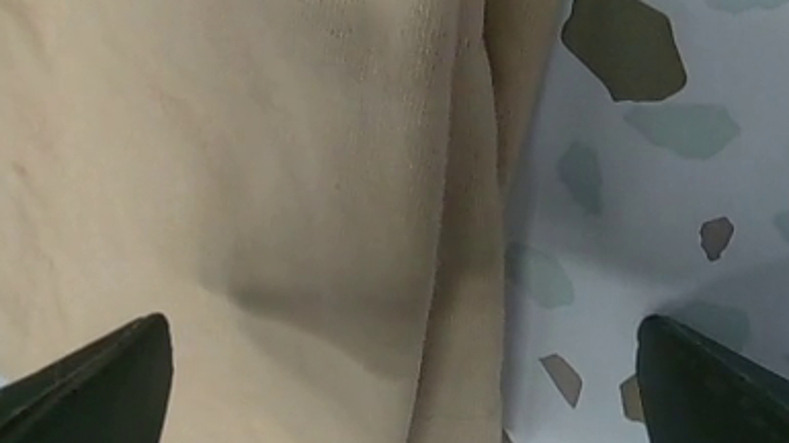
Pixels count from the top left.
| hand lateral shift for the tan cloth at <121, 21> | Left 1.9 inches |
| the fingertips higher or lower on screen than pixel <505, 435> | Higher |
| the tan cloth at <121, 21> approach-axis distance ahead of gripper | 1.3 inches |
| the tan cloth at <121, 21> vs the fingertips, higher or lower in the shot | Higher |
